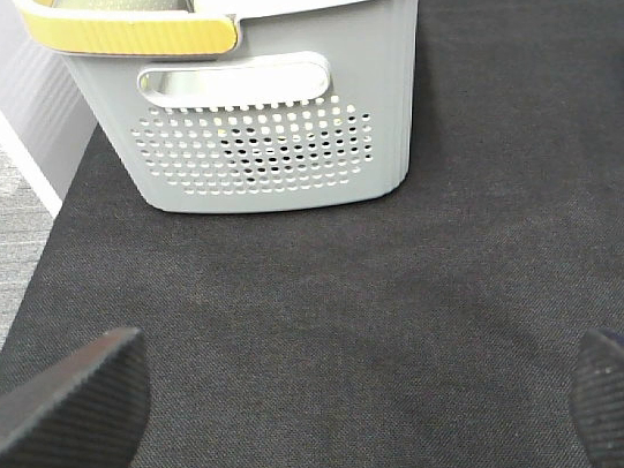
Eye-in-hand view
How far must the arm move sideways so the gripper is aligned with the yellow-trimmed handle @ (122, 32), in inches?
left: 5.3 in

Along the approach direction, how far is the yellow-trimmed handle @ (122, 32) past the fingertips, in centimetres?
24.4 cm

